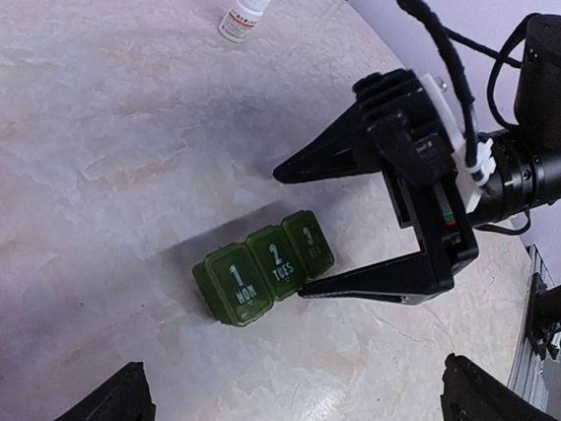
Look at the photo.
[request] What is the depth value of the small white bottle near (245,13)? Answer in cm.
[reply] ~30.2 centimetres
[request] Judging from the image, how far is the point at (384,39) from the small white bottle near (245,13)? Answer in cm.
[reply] ~54.0 centimetres
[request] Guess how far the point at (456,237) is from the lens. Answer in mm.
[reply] ~162 millimetres
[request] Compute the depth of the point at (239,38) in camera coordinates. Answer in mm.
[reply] ~328 millimetres
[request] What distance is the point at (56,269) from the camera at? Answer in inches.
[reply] ~5.9 inches
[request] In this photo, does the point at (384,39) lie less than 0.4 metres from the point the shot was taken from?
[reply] no
